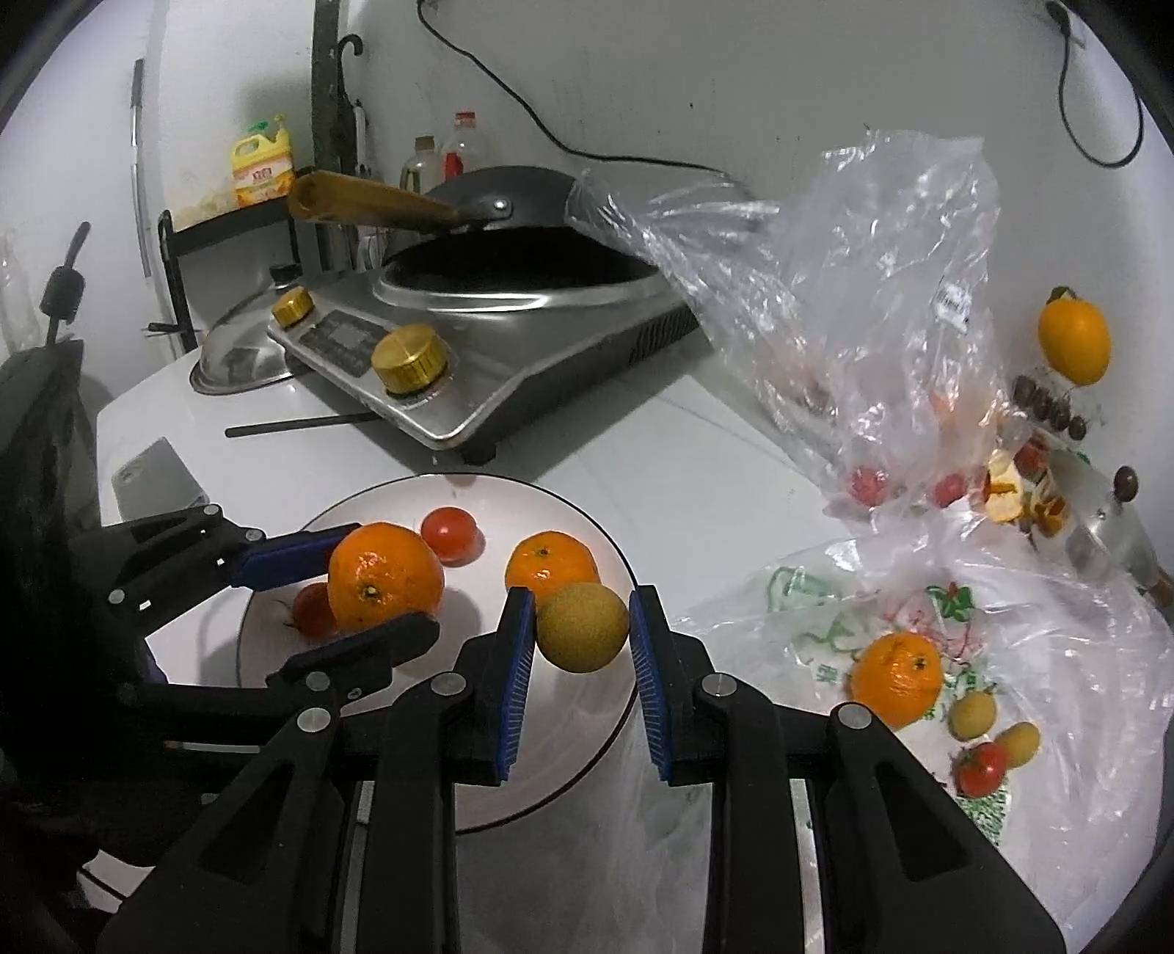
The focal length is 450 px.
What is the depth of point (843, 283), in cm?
22.1
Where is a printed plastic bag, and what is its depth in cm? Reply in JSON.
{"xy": [845, 299], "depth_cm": 22.7}
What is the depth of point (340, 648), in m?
0.114
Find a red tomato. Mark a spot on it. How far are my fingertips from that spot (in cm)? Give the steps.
Where the fingertips would meet: pixel (584, 604), depth ~ 12.9 cm
Red tomato: pixel (450, 531), depth ~ 20.9 cm
Forward = object depth - fingertip depth = 20.9 - 12.9 = 8.0 cm
Right of the fingertips ~ -6.3 cm
Down from the fingertips ~ -1.2 cm
Distance = sqrt(forward**2 + right**2 + down**2) = sqrt(8.0**2 + (-6.3)**2 + (-1.2)**2) = 10.3 cm
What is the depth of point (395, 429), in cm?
32.2
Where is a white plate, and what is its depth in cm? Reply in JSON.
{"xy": [577, 717], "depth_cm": 15.4}
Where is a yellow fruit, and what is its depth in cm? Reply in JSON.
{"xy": [580, 634], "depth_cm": 10.9}
